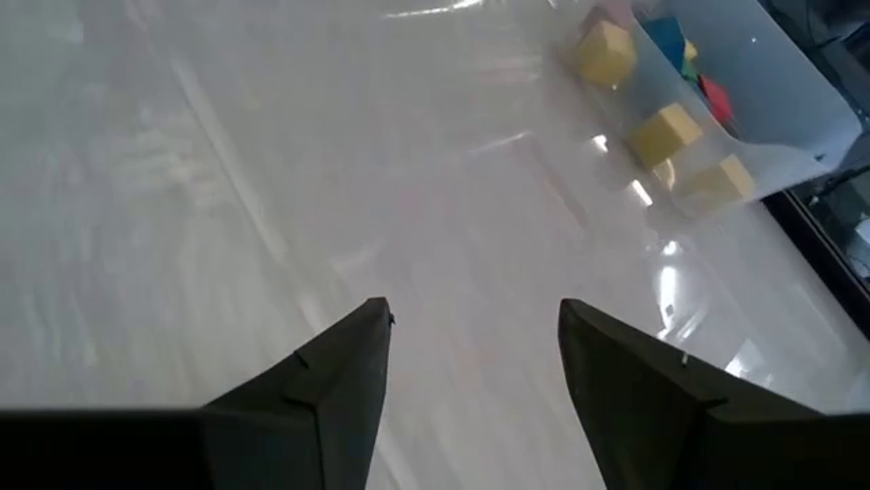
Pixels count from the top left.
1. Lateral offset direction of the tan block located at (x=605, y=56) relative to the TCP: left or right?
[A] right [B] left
A
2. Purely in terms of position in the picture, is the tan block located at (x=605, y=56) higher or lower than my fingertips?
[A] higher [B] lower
A
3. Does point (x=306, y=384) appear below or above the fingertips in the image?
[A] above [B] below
B
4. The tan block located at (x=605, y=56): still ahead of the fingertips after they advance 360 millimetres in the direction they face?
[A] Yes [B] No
B
